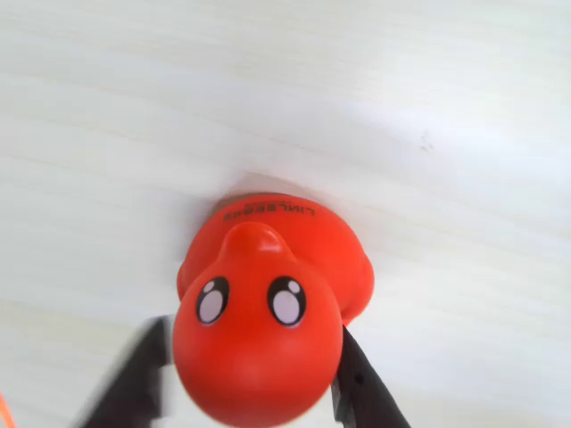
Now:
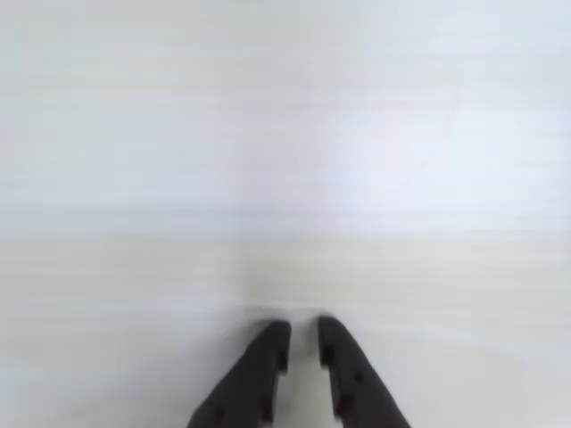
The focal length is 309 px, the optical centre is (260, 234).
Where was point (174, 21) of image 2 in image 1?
out of view
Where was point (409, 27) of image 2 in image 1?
out of view
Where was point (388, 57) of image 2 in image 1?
out of view
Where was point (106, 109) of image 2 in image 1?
out of view
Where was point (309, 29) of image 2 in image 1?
out of view
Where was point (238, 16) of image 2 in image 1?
out of view
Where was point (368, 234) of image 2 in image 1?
out of view
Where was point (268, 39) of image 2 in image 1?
out of view
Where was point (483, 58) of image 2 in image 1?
out of view
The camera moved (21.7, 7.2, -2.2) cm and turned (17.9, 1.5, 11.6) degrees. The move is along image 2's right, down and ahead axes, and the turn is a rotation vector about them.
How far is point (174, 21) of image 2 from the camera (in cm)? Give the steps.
Same point in image 1: out of view, so can't triangulate
Estimated depth ~ 12.1 cm
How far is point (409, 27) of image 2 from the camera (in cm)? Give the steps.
Same point in image 1: out of view, so can't triangulate
Estimated depth ~ 11.8 cm
